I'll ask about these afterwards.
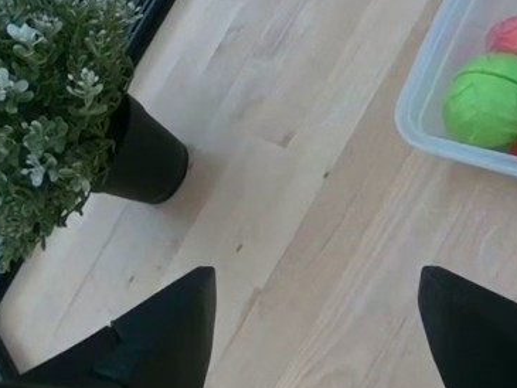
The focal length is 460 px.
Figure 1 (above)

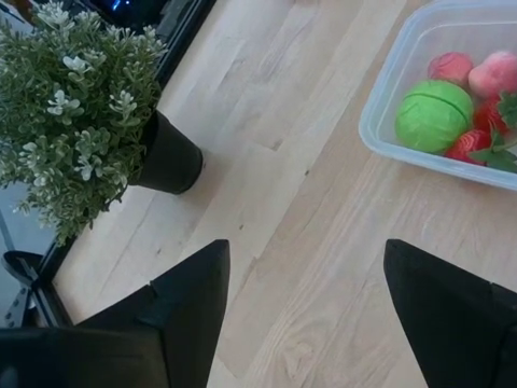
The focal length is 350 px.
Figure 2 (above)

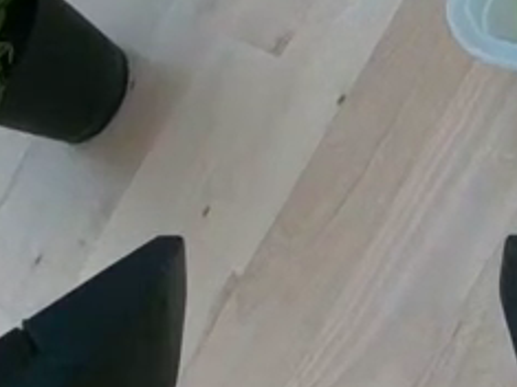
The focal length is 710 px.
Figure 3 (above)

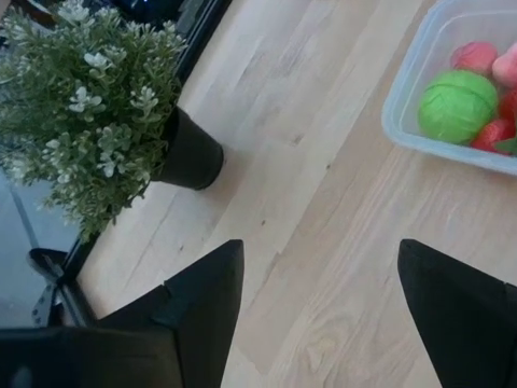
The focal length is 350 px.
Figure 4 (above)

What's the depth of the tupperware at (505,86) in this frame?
Approx. 22.6cm
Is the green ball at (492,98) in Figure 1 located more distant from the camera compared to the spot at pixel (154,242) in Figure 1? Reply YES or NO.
NO
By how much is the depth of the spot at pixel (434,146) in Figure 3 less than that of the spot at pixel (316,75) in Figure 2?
6.8cm
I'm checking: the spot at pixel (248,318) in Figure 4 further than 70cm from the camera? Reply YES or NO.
NO
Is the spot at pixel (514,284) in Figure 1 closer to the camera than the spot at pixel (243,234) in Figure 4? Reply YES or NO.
YES
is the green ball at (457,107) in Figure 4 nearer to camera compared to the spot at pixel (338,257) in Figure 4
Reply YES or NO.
YES
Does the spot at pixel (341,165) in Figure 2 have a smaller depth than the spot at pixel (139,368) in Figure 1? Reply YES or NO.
NO
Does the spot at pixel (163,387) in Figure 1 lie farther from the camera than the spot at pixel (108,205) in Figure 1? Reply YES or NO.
NO
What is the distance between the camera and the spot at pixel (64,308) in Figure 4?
Approx. 49.2cm
